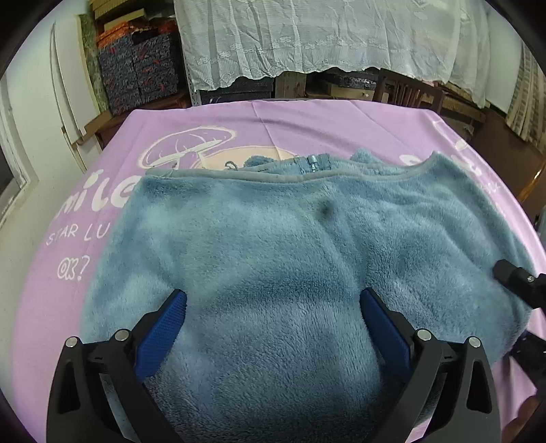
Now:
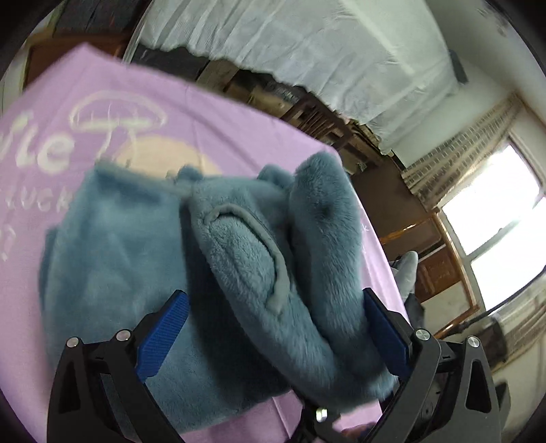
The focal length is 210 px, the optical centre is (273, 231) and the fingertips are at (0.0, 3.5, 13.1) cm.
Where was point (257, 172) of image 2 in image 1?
[353, 149]
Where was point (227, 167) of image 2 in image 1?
[311, 151]
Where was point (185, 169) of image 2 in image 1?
[253, 159]
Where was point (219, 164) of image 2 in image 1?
[301, 151]
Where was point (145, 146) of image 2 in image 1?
[216, 160]
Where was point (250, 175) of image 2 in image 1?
[344, 155]
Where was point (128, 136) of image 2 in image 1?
[197, 157]
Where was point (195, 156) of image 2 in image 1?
[272, 152]
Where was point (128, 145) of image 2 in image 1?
[198, 163]
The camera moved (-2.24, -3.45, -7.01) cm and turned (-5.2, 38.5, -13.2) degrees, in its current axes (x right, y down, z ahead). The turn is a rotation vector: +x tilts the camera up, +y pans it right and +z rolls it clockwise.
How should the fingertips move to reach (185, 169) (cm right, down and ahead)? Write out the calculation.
Match in image 1: (253, 159)
Lens distortion: too large to triangulate
Depth by eye ≈ 20.7 cm
Right of the camera ≈ -9.6 cm
Down from the camera ≈ -6.7 cm
Offset = (right, down, depth) − fingertips = (-9.6, -6.7, 20.7) − (0.0, 3.5, 13.1) = (-9.6, -10.2, 7.6) cm
Between the fingers? no
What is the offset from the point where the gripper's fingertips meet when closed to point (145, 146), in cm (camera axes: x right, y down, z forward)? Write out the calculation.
Match in image 1: (216, 160)
Lens distortion: too large to triangulate
Depth by eye ≈ 22.4 cm
Right of the camera ≈ -17.1 cm
Down from the camera ≈ -11.3 cm
Offset = (right, down, depth) − fingertips = (-17.1, -11.3, 22.4) − (0.0, 3.5, 13.1) = (-17.1, -14.8, 9.3) cm
Between the fingers? no
